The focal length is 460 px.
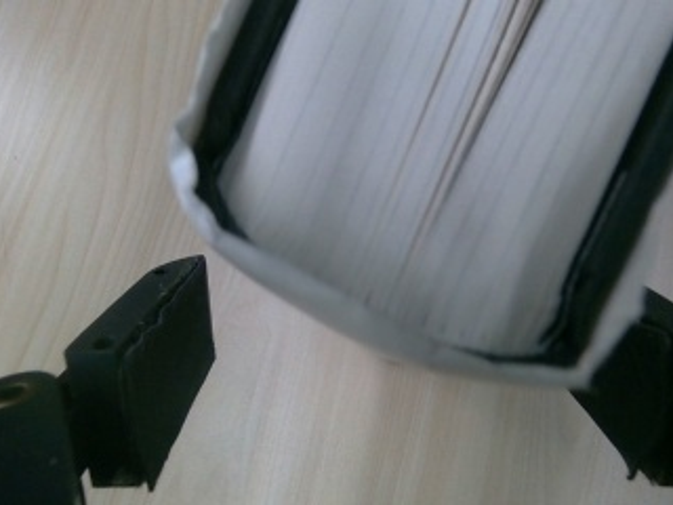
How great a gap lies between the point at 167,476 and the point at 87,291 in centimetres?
11.4

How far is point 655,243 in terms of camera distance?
0.805ft

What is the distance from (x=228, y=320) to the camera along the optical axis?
0.254 m

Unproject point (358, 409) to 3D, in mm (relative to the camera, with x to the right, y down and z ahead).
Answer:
(11, 82, 237)

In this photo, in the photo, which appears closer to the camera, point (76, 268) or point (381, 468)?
point (381, 468)

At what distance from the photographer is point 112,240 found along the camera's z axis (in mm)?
271

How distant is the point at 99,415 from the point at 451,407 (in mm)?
201

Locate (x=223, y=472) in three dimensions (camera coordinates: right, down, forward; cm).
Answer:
(-5.8, 11.4, 23.5)

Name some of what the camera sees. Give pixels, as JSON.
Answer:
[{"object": "page block", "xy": [434, 158]}]

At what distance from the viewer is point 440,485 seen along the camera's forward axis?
22.6cm

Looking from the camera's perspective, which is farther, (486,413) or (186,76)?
(186,76)

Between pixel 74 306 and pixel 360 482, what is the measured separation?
0.189 meters

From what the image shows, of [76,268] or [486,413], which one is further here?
[76,268]

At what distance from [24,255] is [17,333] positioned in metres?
0.047

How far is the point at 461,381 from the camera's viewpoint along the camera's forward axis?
237 millimetres

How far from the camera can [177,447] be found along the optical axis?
0.787 ft

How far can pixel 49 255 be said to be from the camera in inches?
10.72

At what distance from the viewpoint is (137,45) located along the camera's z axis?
301 millimetres
